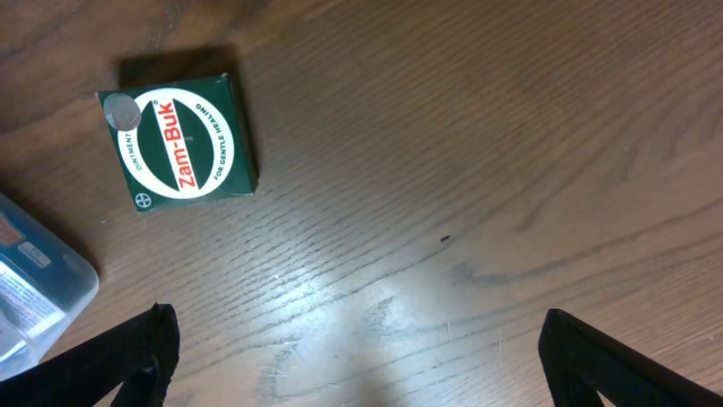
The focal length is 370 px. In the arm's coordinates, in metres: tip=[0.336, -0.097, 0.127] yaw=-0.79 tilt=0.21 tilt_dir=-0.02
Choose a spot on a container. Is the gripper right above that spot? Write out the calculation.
Container: at (49, 277)
Spot straight below the gripper: (326, 195)
Gap right in the image ≈ -0.156 m
Gap up in the image ≈ -0.037 m
Image right, in the arm's axes = (cos(yaw), sin(yaw)) = (cos(-0.79), sin(-0.79)) = (0.704, -0.710)
Image up, in the arm's axes = (-sin(yaw), cos(yaw)) = (0.710, 0.704)
Move = gap right · image right + gap up · image up = -0.156 · (0.704, -0.710) + (-0.037) · (0.710, 0.704) = (-0.136, 0.085) m
Goal = tip + move = (0.336, -0.097) + (-0.136, 0.085) = (0.200, -0.012) m
Length of the move = √((-0.136)² + 0.085²) = 0.160 m
Lined up (within 0.02 m)? 0.160 ≥ 0.02, so no
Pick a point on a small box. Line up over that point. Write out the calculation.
Small box: at (184, 154)
Spot straight below the gripper: (326, 195)
Gap right in the image ≈ -0.071 m
Gap up in the image ≈ 0.032 m
Image right, in the arm's axes = (cos(yaw), sin(yaw)) = (cos(-0.79), sin(-0.79)) = (0.704, -0.710)
Image up, in the arm's axes = (-sin(yaw), cos(yaw)) = (0.710, 0.704)
Move = gap right · image right + gap up · image up = -0.071 · (0.704, -0.710) + 0.032 · (0.710, 0.704) = (-0.027, 0.073) m
Goal = tip + move = (0.336, -0.097) + (-0.027, 0.073) = (0.309, -0.024) m
Length of the move = √((-0.027)² + 0.073²) = 0.078 m
Already lined up (within 0.02 m)? 0.078 ≥ 0.02, so no
